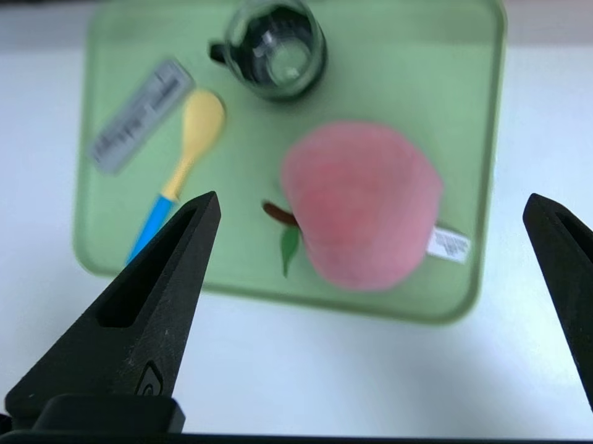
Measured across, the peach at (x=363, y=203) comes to 10.9 cm.
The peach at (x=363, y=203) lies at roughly 26.0 cm from the camera.
